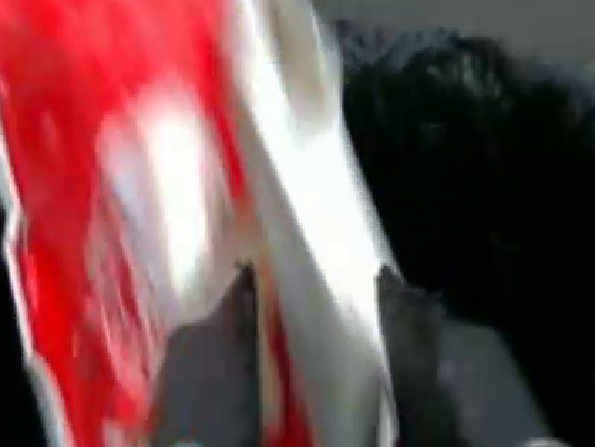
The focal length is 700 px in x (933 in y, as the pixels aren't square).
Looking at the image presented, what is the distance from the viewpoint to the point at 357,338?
0.112m

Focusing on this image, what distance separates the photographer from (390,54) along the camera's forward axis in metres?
0.228

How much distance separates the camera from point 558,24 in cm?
90.3

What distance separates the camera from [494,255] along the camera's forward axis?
0.222m

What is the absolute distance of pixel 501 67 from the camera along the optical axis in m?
0.213

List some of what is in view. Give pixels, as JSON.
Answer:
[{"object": "red snack packet", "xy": [145, 165]}]
